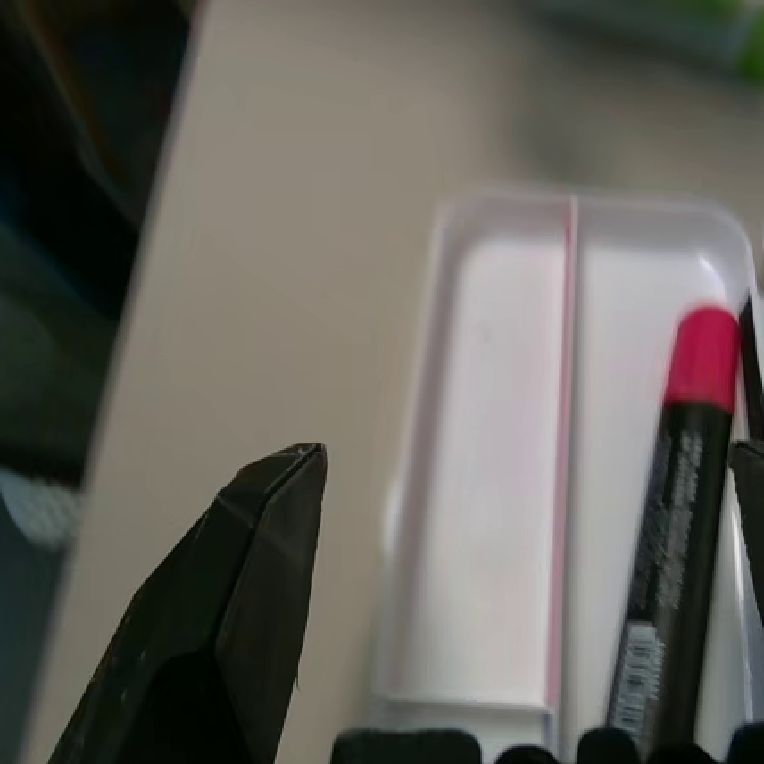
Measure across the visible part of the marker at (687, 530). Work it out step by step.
Physical size ≈ 1.6 cm
Edge pixels: (640, 524), (716, 534)
Apparent size = √((716 − 640)² + (534 − 524)²) = 77 px
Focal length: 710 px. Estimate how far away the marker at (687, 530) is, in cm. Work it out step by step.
Depth = focal length × physical size / apparent size = 710 × 1.6 / 77 = 14.8 cm
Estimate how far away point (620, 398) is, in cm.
18.3
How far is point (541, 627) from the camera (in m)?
0.159
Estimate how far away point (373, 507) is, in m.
0.173
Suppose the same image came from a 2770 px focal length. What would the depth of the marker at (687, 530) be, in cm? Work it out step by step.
Depth = focal length × physical size / apparent size = 2770 × 1.6 / 77 = 57.6 cm
